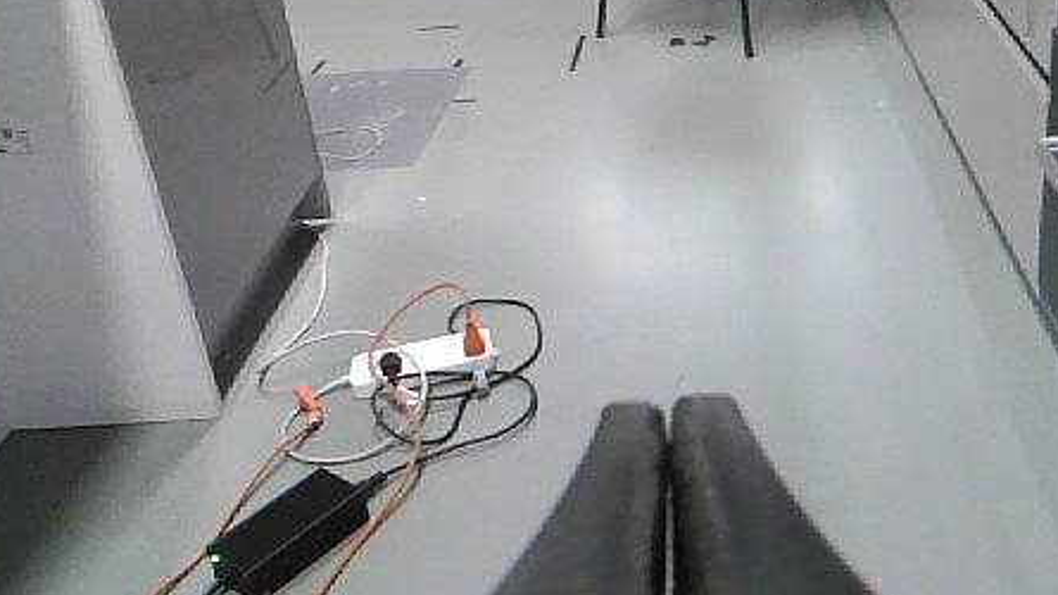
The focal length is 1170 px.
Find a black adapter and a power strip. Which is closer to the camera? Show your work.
Black adapter: at (319, 512), depth ≈ 143.4 cm
Power strip: at (441, 353), depth ≈ 176.7 cm
Depths: 143.4 < 176.7
Answer: black adapter
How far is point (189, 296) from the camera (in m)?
1.652
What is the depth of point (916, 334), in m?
1.772
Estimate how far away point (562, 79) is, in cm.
288.8
